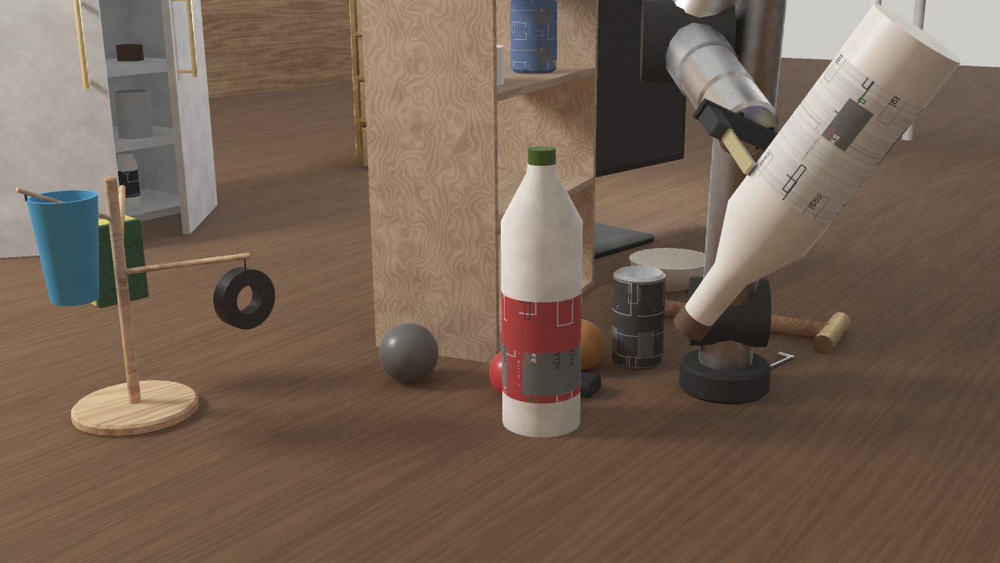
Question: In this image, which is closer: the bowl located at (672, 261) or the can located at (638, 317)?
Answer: can

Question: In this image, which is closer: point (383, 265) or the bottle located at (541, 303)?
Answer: bottle located at (541, 303)

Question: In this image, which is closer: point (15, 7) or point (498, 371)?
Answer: point (498, 371)

